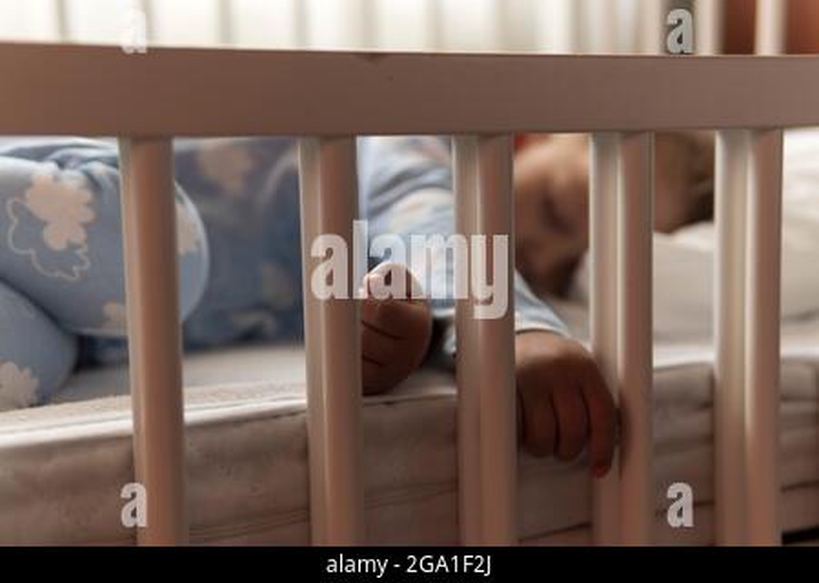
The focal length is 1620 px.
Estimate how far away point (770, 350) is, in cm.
79.9
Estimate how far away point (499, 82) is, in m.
0.724
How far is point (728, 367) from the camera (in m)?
0.823
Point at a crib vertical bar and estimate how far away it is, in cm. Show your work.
Position in the image: (763, 334)
Edge pixels: (763, 542), (767, 133)
Apparent size = sqrt((767 - 763)^2 + (542 - 133)^2) = 409 px
Actual size: about 20.0 cm
Depth = focal length * actual size / apparent size = 1620 * 20.0 / 409 = 79.2 cm
